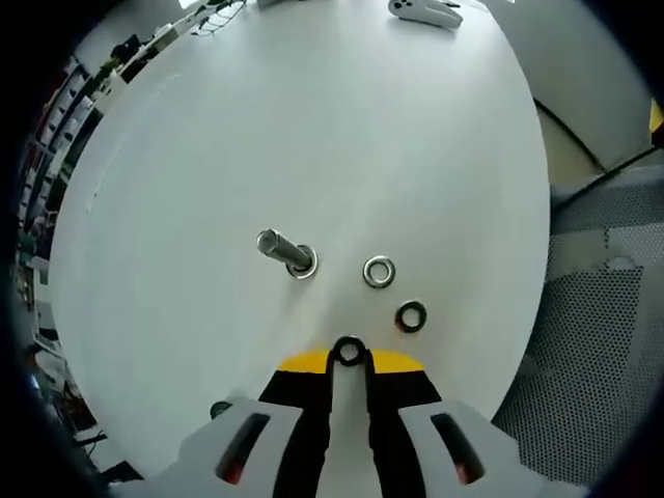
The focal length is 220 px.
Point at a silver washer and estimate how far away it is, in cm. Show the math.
Pixel: (379, 272)
Edge pixels: (362, 271), (395, 271)
Apparent span = 395 - 362 = 33 px
Physical span ≈ 2.0 cm
Distance = focal length × physical span / apparent span = 220 × 2.0 / 33 = 13.3 cm
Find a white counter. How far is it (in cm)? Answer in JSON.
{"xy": [311, 125], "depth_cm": 15.6}
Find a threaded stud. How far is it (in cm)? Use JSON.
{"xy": [282, 251], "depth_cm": 8.7}
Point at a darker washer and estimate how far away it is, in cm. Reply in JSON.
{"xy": [410, 316], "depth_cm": 12.7}
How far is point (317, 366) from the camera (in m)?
0.085
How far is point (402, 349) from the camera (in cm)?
12.3
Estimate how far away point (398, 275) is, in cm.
13.2
